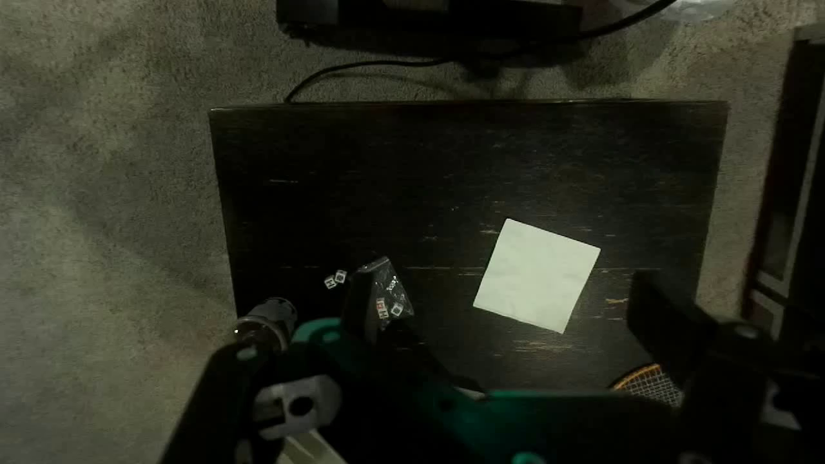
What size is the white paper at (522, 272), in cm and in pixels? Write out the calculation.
Real size ≈ 16.0 cm
Edges: (489, 261), (580, 292)
Size in pixels = √((580 − 489)² + (292 − 261)²) = 96 px
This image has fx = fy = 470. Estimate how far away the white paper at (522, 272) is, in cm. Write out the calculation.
Depth = focal length × real size / size in pixels = 470 × 16.0 / 96 = 78.3 cm
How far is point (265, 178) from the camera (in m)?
0.80
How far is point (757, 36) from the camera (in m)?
1.05
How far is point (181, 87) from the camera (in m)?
1.22
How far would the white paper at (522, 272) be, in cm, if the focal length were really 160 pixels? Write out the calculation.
Depth = focal length × real size / size in pixels = 160 × 16.0 / 96 = 26.7 cm
